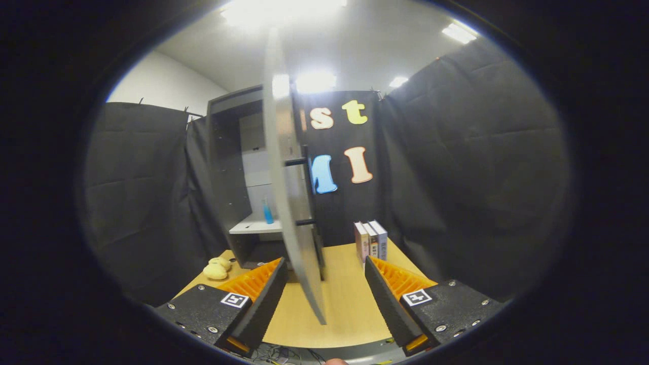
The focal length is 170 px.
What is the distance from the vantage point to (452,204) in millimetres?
729

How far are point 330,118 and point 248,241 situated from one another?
1.078 meters

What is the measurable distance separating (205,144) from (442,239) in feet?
6.258

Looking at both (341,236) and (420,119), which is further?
(341,236)

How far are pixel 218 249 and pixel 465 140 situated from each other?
1.808 m

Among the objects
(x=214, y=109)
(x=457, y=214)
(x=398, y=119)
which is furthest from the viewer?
(x=398, y=119)

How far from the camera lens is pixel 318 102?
3.699 feet

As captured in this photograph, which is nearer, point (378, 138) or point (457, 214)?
point (457, 214)

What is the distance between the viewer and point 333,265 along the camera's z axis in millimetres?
762

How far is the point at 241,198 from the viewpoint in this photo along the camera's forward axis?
2.386 ft

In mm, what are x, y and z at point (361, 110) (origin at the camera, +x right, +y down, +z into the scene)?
(261, -724, 1184)

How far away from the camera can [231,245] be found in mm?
553

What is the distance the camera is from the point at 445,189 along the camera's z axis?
30.27 inches

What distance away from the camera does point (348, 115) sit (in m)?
1.164

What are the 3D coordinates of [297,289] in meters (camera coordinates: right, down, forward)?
(-0.133, 0.496, 0.581)

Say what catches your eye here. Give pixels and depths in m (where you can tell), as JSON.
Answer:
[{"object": "black bar handle", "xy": [308, 190]}, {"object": "grey cabinet", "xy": [227, 167], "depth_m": 0.635}, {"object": "white shelf", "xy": [253, 226], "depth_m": 0.606}, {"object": "small blue bottle", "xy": [267, 212], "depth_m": 0.657}, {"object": "wooden table", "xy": [345, 304], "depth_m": 0.464}]

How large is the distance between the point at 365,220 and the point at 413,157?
2.053 ft

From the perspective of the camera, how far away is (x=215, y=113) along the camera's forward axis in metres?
0.503
